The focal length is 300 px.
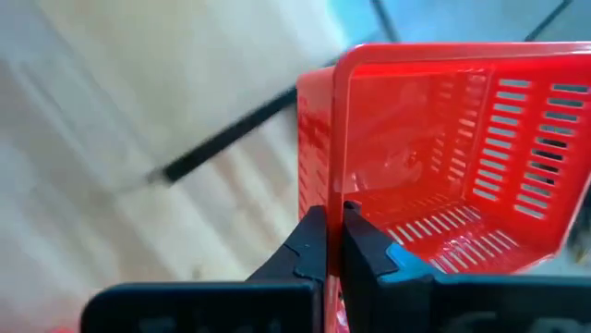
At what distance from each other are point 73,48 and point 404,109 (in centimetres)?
31.7

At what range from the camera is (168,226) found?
1.085 ft

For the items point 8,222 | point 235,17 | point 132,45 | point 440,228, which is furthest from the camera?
point 235,17

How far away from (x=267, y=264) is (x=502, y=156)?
0.591ft

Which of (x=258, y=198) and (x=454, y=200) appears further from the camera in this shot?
(x=258, y=198)

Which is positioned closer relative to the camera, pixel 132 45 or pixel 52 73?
pixel 52 73

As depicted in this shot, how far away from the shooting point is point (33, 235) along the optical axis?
27.1 cm

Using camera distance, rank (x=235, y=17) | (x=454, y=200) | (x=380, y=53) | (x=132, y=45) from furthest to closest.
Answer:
(x=235, y=17), (x=132, y=45), (x=454, y=200), (x=380, y=53)

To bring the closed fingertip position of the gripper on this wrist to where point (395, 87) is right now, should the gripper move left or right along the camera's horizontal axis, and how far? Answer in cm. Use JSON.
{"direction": "right", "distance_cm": 4.5}

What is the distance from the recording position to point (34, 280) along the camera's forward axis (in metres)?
0.27

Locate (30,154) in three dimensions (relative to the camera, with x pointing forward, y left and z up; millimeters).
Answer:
(272, 248, 13)

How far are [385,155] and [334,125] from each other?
0.355 ft

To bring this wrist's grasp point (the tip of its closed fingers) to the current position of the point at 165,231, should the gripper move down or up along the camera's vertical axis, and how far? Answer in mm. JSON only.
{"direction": "down", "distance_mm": 52}

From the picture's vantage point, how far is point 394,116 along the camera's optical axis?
179 mm

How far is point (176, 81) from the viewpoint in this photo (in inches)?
13.40

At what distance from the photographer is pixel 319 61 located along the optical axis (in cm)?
44.5

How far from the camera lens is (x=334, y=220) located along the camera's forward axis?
0.09m

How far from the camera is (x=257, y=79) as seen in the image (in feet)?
1.29

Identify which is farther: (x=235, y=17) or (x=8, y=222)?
(x=235, y=17)

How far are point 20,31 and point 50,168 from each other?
0.13 metres

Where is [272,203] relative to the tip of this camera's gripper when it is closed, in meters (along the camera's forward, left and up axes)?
(0.289, 0.047, -0.030)

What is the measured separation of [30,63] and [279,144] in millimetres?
266

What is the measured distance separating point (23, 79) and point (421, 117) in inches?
13.51

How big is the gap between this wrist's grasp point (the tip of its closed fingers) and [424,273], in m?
0.05

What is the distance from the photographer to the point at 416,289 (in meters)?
0.05

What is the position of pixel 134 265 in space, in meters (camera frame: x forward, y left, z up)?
(0.312, 0.175, -0.103)

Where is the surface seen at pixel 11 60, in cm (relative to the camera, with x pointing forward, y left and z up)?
(26.7, 26.1, 9.6)
